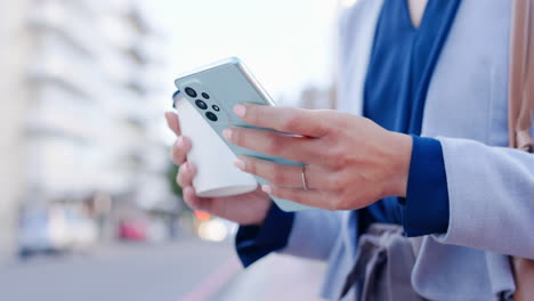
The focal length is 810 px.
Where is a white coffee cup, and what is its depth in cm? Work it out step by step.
Pixel: (210, 156)
Edge pixels: (175, 94), (233, 194)
Apparent size = √((233 − 175)² + (194 − 94)²) = 116 px
Real size ≈ 11.9 cm
Depth = focal length × real size / apparent size = 810 × 11.9 / 116 = 83.1 cm
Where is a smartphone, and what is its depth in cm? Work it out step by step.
Pixel: (221, 103)
Edge pixels: (204, 66), (299, 210)
Apparent size = √((299 − 204)² + (210 − 66)²) = 173 px
Real size ≈ 14.7 cm
Depth = focal length × real size / apparent size = 810 × 14.7 / 173 = 68.8 cm
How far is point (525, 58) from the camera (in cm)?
75.7
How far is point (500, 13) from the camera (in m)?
0.802
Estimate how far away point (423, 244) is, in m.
0.800
